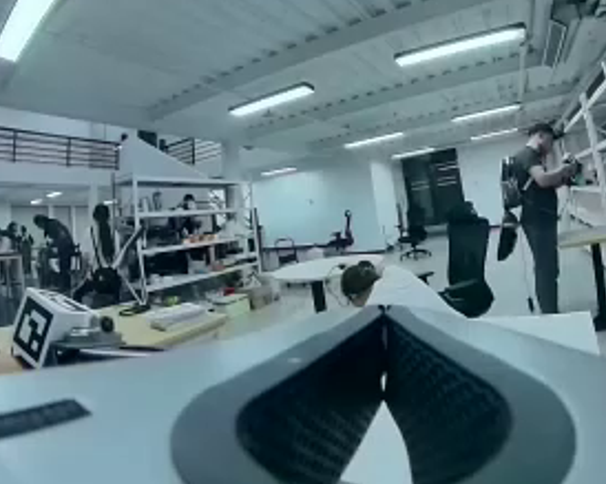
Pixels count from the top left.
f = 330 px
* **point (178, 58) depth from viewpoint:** 2.99 m
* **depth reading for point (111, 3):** 1.99 m
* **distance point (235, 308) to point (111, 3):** 3.65 m
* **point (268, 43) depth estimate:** 2.82 m
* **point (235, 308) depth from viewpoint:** 4.58 m
